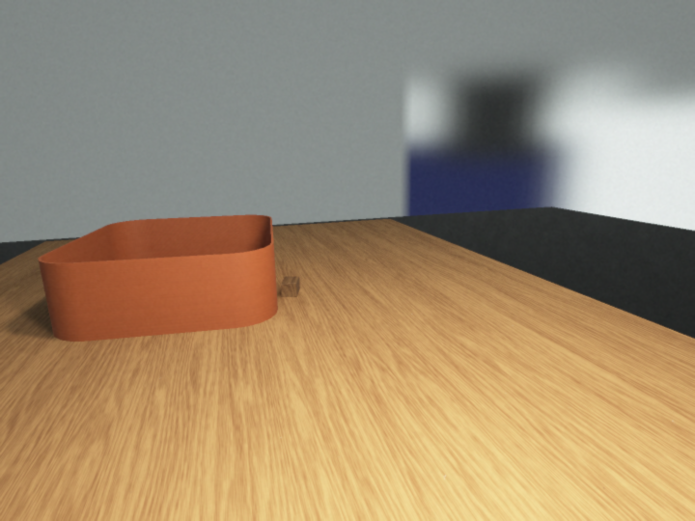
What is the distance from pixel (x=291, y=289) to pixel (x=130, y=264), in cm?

25.9 centimeters.

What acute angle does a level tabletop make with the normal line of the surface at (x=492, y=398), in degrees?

90 deg.

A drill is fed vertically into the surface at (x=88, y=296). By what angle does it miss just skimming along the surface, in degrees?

0 deg.

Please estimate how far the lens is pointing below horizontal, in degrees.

14 deg.

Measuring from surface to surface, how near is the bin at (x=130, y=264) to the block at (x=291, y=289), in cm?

0.8 centimeters.

